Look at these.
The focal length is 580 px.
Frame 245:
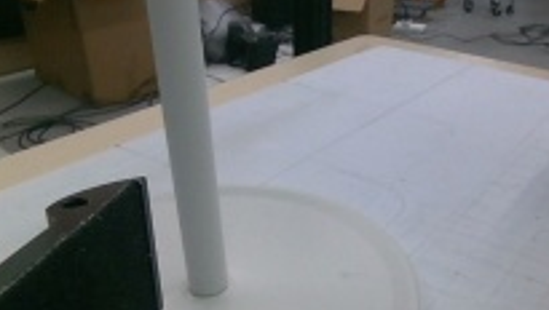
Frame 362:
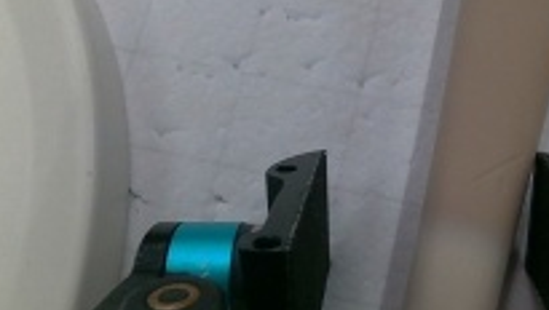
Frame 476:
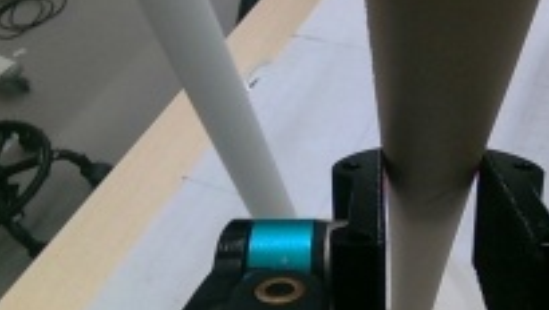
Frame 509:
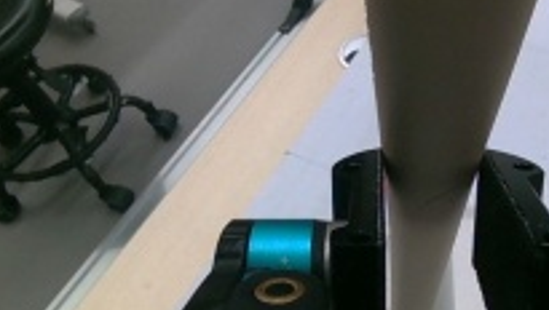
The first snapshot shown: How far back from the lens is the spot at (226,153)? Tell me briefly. Estimated at 461 mm.
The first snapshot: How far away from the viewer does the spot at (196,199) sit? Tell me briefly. About 267 mm.
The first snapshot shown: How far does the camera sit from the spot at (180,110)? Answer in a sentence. I'd say 250 mm.
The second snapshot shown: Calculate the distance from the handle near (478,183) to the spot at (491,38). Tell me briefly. Somewhere around 29 mm.
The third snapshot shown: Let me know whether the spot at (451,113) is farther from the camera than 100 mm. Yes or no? No.
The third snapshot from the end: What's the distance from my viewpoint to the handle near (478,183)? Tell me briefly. 87 mm or so.
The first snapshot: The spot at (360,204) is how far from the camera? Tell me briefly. Maybe 385 mm.
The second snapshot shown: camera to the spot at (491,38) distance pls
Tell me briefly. 100 mm.
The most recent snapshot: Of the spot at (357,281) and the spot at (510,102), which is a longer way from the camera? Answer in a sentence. The spot at (510,102) lies farther out.
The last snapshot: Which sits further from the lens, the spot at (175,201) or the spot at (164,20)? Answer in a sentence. The spot at (164,20) is deeper.
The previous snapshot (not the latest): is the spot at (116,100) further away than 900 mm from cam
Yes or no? Yes.
